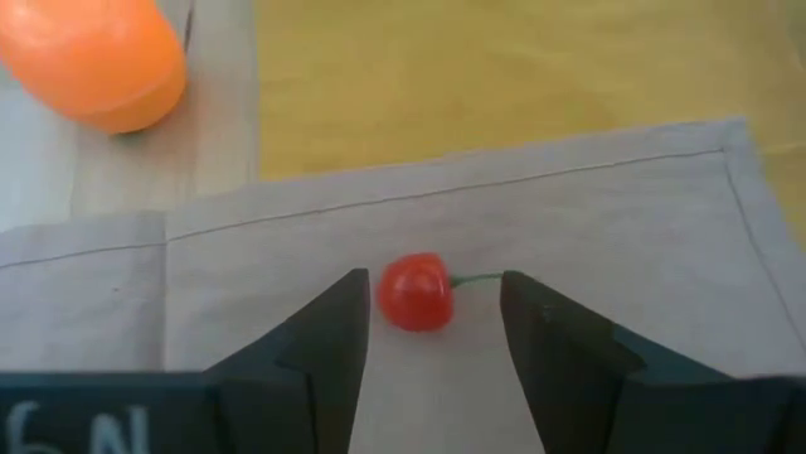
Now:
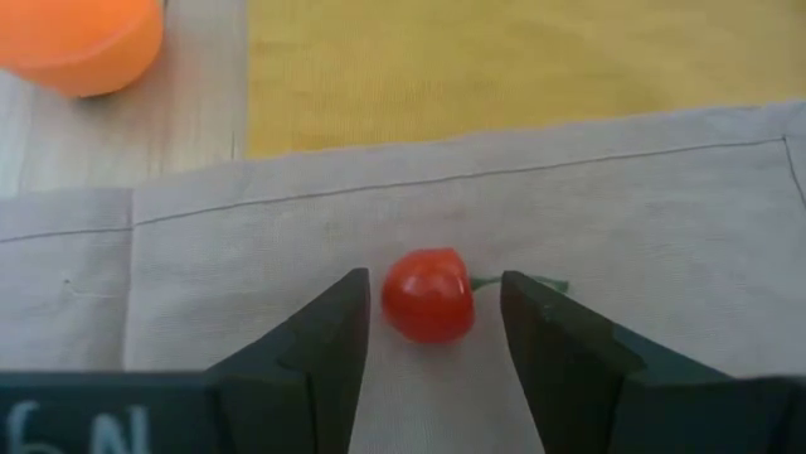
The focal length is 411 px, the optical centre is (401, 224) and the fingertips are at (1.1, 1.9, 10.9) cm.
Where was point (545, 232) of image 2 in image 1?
[520, 236]
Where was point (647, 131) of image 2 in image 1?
[606, 146]
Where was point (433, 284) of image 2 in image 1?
[419, 283]
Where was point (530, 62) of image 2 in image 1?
[506, 88]
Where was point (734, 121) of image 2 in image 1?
[680, 136]
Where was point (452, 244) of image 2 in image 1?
[438, 248]
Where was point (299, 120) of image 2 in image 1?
[303, 146]
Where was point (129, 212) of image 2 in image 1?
[162, 230]
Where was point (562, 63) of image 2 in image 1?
[533, 89]
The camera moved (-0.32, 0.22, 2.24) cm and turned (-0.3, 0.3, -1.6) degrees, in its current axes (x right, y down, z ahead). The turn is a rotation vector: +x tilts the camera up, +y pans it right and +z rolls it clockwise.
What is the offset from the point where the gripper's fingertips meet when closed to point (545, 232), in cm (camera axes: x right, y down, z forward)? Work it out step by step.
Same point in image 1: (520, 236)
Lens distortion: small
With the camera's turn undone = (520, 236) rotated by (0.3, -0.3, 1.6) degrees = (517, 237)
Disparity in x = 517 - 545 = -28 px
Pixels from centre = 517 - 401 = 116 px
Depth = (focal length * move right - pixels from centre * move ahead) / disparity = (411 * (-0.32) - 116 * 2.24) / (-28) = (-131.52 - 259.84) / (-28) = -391.36 / (-28) = 14.0 cm
Right of the camera = (x - centre x) * depth / focal length = (545 - 401) * 14.0 / 411 = 4.9 cm
Down from the camera = (y - centre y) * depth / focal length = (232 - 224) * 14.0 / 411 = 0.3 cm
From the fingertips = (right, down, depth) - fingertips = (4.9, 0.3, 14.0) - (1.1, 1.9, 10.9) = (3.8, -1.6, 3.1) cm
Is that point where the fingertips would close? no
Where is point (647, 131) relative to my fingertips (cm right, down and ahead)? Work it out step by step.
Same point in image 1: (606, 146)
Lens distortion: small
With the camera's turn undone = (606, 146) rotated by (0.3, -0.3, 1.6) degrees = (606, 150)
Disparity in x = 606 - 647 = -41 px
Pixels from centre = 606 - 401 = 205 px
Depth = (focal length * move right - pixels from centre * move ahead) / disparity = (411 * (-0.32) - 205 * 2.24) / (-41) = (-131.52 - 459.2) / (-41) = -590.72 / (-41) = 14.4 cm
Right of the camera = (x - centre x) * depth / focal length = (647 - 401) * 14.4 / 411 = 8.6 cm
Down from the camera = (y - centre y) * depth / focal length = (131 - 224) * 14.4 / 411 = -3.3 cm
From the fingertips = (right, down, depth) - fingertips = (8.6, -3.3, 14.4) - (1.1, 1.9, 10.9) = (7.5, -5.2, 3.5) cm
Is that point where the fingertips would close? no
